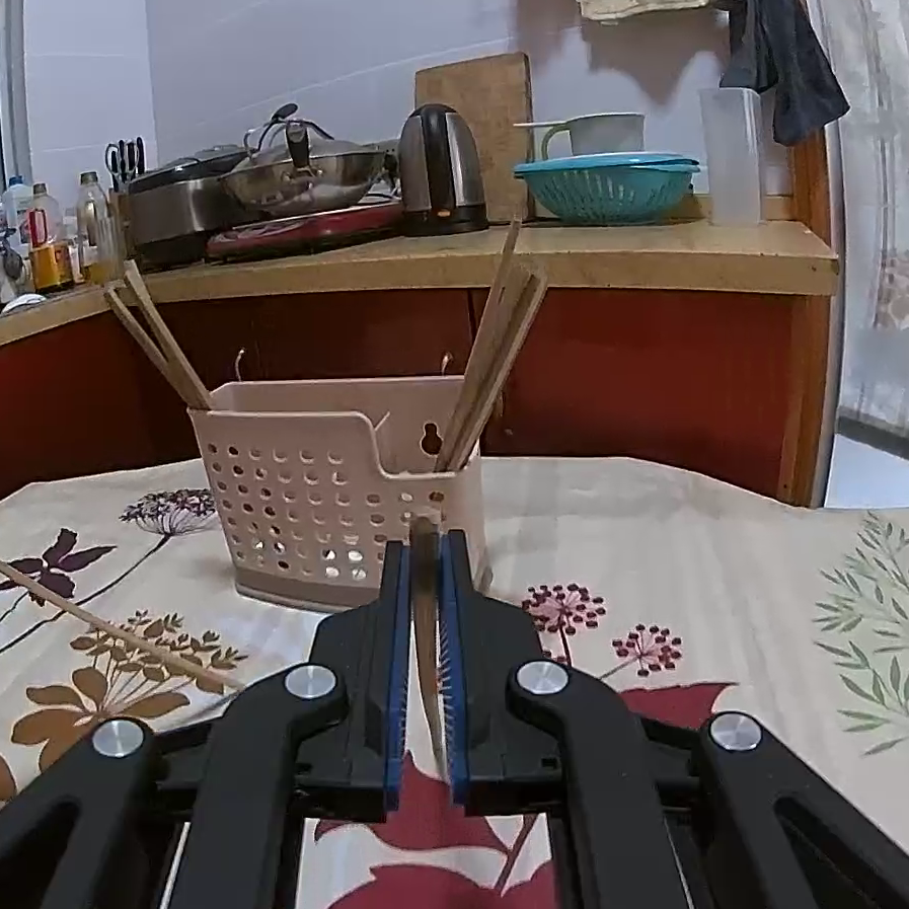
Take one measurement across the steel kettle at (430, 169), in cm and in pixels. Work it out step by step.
Actual size ≈ 13.7 cm
Edge pixels: (399, 172), (479, 165)
Apparent size = sqrt((479 - 399)^2 + (172 - 165)^2) = 80 px
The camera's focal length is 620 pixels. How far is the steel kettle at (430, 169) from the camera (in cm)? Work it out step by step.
Distance from the camera = focal length * actual size / apparent size = 620 * 13.7 / 80 = 106.2 cm
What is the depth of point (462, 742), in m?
0.068
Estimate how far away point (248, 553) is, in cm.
41.8
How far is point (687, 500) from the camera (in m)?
0.501
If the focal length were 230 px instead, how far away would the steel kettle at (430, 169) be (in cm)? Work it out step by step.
Distance from the camera = focal length * actual size / apparent size = 230 * 13.7 / 80 = 39.4 cm
